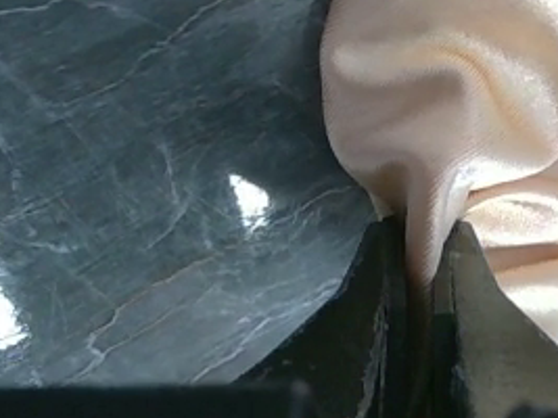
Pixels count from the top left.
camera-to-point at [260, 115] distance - 126 mm
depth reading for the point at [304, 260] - 161 mm
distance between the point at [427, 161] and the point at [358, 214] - 41 mm
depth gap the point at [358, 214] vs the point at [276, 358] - 71 mm
